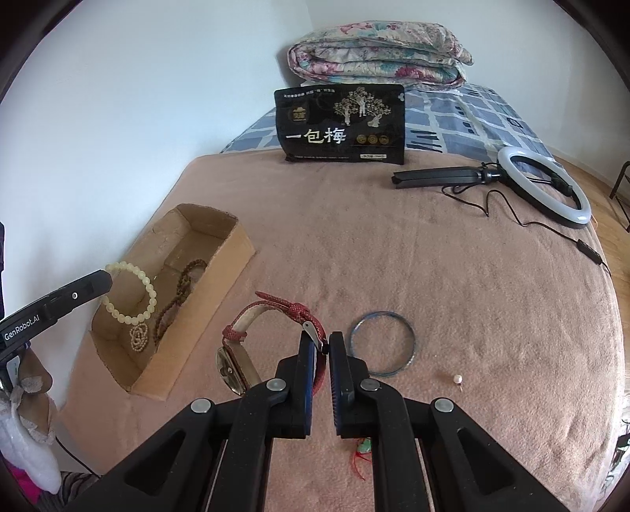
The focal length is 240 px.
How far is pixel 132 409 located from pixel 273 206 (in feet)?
1.289

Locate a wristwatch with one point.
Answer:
(236,355)

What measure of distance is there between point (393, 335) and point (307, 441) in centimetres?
13.9

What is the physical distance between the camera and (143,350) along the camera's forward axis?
10.74 inches

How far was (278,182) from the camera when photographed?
42.5 cm

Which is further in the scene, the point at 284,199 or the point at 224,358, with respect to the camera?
the point at 284,199

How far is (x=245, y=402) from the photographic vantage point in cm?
6.8

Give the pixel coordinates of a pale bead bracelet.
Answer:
[132,291]

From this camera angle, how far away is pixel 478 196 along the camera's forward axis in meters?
0.323

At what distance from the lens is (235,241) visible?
286mm

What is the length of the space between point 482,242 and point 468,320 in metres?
0.124

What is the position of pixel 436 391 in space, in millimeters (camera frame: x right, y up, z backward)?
(117, -114, -195)

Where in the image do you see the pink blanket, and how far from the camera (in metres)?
[432,275], 0.265 metres

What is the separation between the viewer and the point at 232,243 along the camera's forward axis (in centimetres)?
28.2

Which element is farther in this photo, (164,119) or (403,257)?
(164,119)

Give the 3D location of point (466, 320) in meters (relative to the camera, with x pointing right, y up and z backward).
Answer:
(0.163, -0.051, -0.225)

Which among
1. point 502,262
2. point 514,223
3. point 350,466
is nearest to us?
point 350,466

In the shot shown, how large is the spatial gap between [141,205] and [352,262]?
1.646ft

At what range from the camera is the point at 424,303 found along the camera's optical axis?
24.9 centimetres

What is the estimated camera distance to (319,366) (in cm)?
11.2
